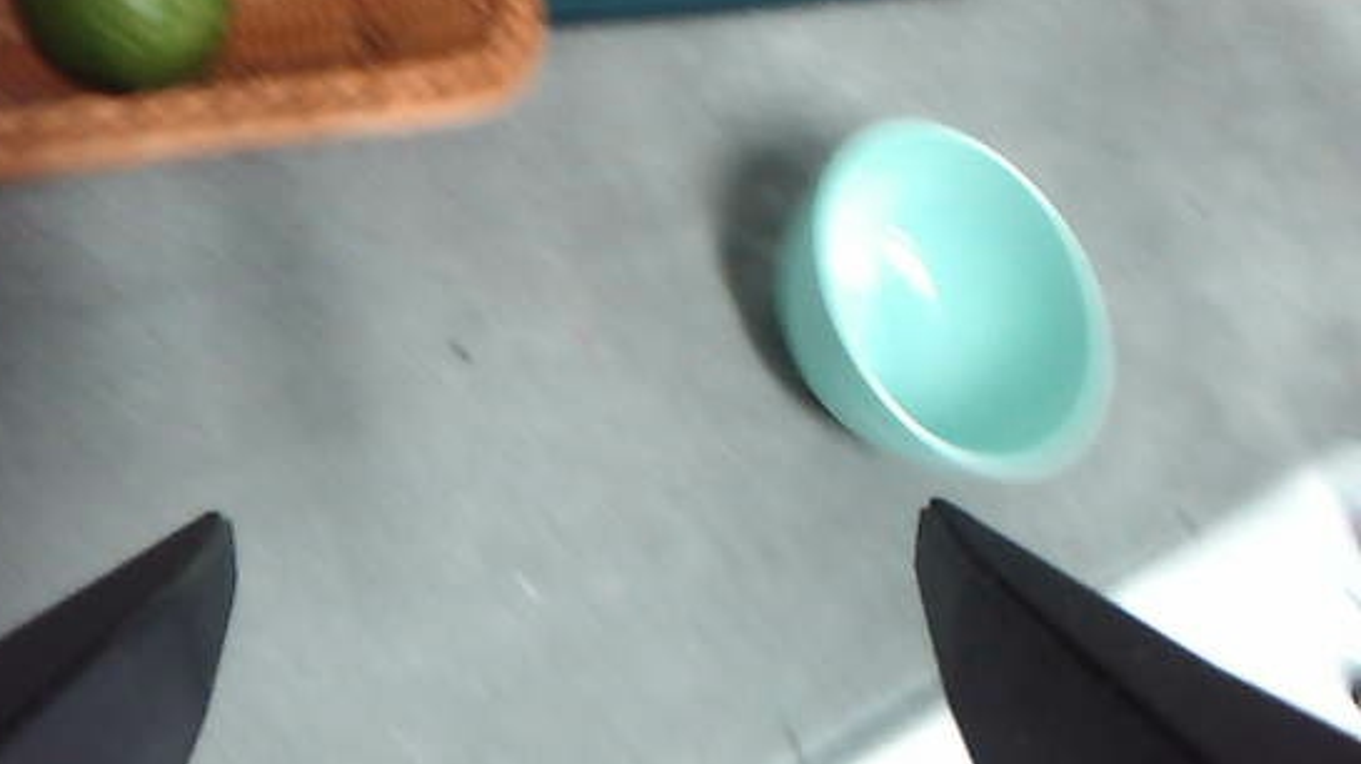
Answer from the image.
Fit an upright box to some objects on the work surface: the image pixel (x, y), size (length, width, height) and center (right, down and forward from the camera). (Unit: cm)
- mint green cup: [930, 295]; [12.2, 12.1, 5.6]; [8.2, -2.5, 41.3] cm

